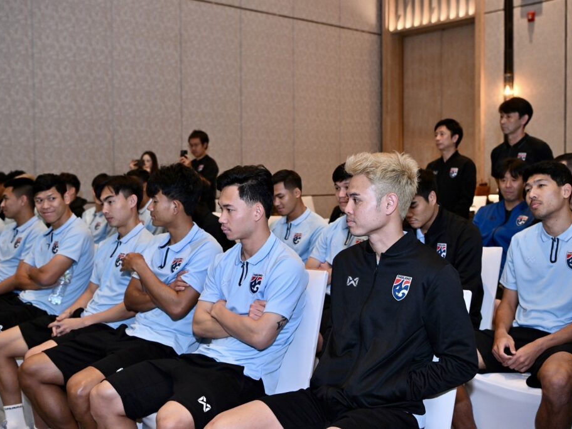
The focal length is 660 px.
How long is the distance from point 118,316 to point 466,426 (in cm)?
178

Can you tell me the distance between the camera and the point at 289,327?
2.66m

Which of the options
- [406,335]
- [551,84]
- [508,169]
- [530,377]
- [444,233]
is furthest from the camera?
[551,84]

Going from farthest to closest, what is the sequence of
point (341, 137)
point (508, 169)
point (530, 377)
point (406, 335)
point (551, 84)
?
1. point (341, 137)
2. point (551, 84)
3. point (508, 169)
4. point (530, 377)
5. point (406, 335)

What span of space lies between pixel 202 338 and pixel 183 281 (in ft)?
0.97

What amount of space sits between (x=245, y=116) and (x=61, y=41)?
8.98 feet

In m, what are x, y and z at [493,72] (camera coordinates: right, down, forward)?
(2.89, -1.98, 9.23)

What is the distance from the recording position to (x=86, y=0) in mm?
7597

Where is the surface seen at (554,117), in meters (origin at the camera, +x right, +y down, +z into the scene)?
(3.49, -1.26, 8.61)

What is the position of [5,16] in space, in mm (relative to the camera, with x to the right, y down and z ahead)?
(-2997, -2119, 6993)

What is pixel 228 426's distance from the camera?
216cm

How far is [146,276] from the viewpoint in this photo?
9.80ft

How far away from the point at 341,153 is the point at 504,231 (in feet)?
20.7

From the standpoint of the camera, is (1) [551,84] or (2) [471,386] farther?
(1) [551,84]

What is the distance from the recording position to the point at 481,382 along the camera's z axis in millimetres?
2871

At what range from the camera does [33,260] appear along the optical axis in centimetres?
418

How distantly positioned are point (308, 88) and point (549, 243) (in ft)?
23.8

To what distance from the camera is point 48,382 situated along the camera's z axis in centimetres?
317

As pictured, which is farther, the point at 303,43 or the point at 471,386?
the point at 303,43

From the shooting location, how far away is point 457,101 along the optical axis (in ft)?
33.8

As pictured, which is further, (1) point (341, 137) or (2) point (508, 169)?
(1) point (341, 137)

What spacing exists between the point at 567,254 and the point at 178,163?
1.92 m

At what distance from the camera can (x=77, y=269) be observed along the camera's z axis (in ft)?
13.2
